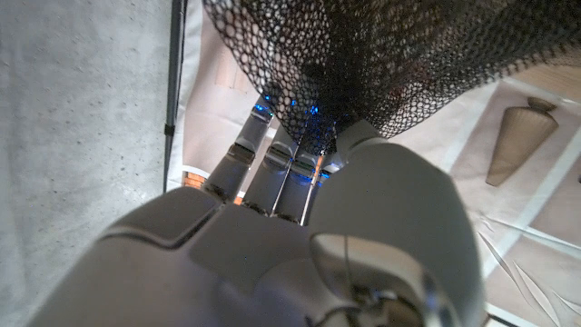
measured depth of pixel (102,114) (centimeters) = 45.7
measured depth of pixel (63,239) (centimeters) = 48.4
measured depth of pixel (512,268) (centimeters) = 36.9
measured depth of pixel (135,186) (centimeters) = 62.3
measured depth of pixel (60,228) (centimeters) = 46.9
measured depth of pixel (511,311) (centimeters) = 38.5
